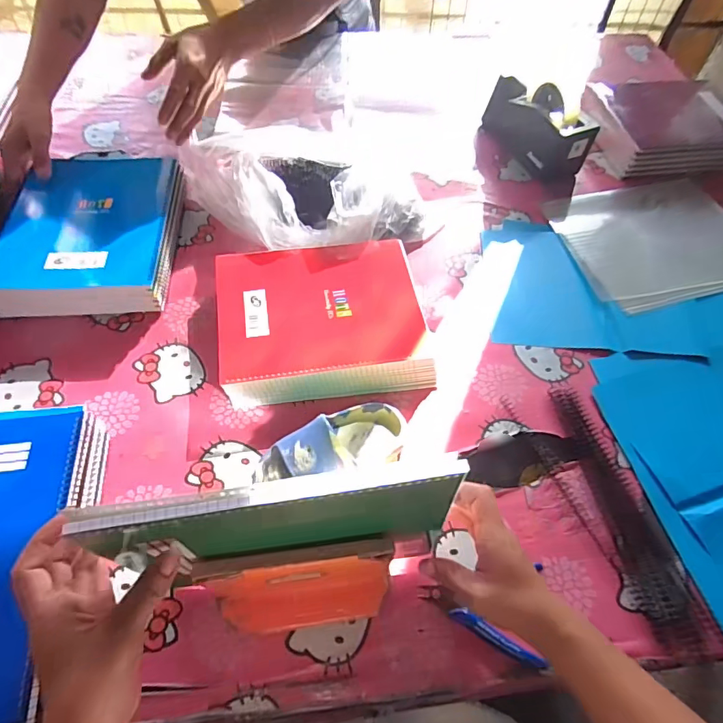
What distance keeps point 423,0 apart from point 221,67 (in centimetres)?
125.1

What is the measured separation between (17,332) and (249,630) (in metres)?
0.471

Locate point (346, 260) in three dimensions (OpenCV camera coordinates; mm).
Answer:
(-21, -135, 633)

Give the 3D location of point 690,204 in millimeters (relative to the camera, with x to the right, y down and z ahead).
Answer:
(594, -283, 853)

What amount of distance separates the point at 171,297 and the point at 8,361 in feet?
0.671

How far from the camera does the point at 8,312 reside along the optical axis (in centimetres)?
59.9

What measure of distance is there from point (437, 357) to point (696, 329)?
0.374m

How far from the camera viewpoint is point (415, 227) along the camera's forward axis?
0.708 meters

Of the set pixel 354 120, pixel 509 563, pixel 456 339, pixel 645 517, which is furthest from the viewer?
pixel 354 120

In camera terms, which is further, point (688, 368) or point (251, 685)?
point (688, 368)

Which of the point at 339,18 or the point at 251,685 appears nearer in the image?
the point at 251,685

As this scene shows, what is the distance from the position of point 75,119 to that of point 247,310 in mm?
598

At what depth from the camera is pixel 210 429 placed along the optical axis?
540 millimetres

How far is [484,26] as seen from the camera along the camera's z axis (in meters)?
1.685

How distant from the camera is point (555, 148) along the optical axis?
2.531 ft

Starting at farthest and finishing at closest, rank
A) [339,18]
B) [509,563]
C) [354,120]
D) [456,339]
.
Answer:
1. [339,18]
2. [354,120]
3. [456,339]
4. [509,563]

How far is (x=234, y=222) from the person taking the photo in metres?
0.692

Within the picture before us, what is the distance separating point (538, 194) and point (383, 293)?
1.269 feet

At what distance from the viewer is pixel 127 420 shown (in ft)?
1.774

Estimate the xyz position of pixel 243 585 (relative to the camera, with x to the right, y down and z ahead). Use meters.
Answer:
(-0.113, 0.215, 0.451)

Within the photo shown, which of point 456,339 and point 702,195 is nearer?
point 456,339

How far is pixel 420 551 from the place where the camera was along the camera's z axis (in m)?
0.478

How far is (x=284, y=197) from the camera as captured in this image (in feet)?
2.133
